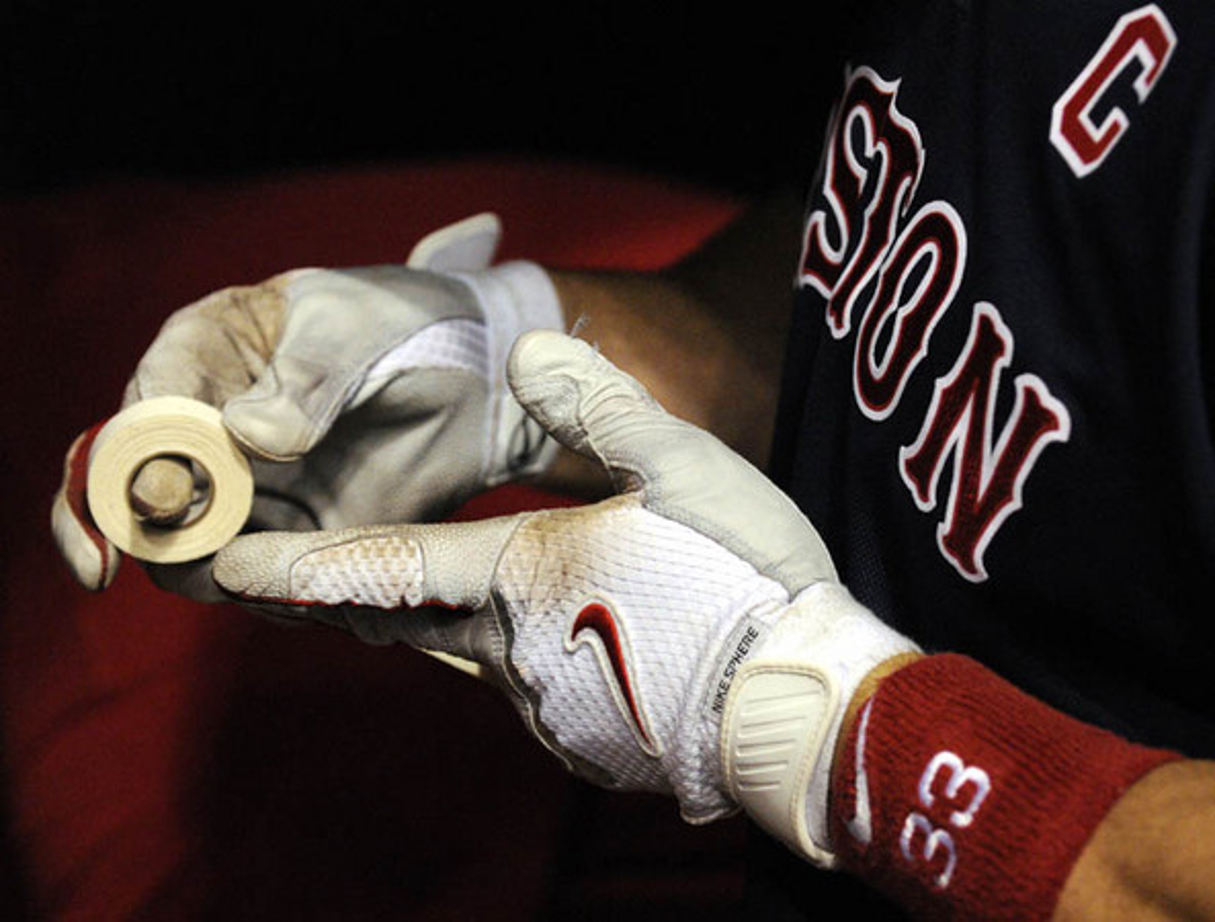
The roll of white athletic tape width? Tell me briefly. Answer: Maybe 0.059 m.
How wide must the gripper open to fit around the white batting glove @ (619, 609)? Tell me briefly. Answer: 0.118 m or so.
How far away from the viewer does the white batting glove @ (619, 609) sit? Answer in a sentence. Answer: The depth is 0.617 m.
